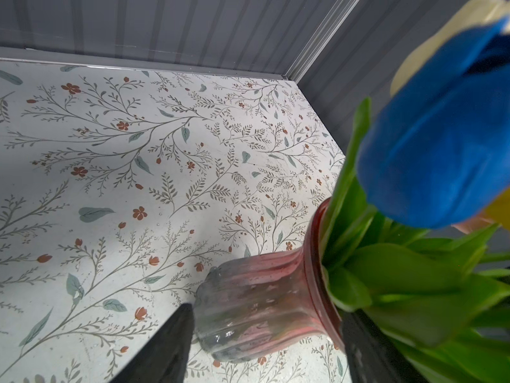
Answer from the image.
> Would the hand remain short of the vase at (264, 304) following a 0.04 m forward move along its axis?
yes
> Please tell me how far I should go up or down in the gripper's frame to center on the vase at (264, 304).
0.064 m down
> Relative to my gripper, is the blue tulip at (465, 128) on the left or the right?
right
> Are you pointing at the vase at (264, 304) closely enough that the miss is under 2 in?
no
